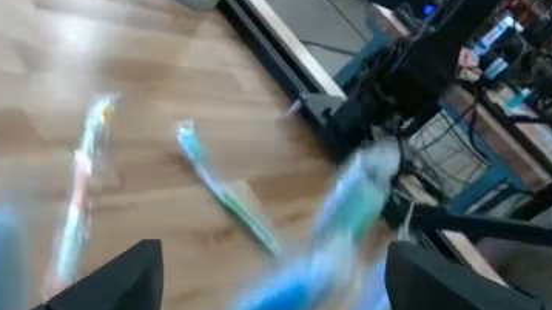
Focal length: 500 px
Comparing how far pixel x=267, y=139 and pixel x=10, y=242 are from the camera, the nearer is pixel x=10, y=242.
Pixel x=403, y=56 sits 23.6 inches from the camera.
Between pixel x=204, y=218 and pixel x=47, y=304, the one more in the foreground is pixel x=47, y=304.
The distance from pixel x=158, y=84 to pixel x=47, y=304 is 18.2 inches.
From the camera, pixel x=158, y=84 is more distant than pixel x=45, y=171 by 6.9 inches.
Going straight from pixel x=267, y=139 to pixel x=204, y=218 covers 7.4 inches.
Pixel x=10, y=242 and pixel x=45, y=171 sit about 2.7 inches from each other.
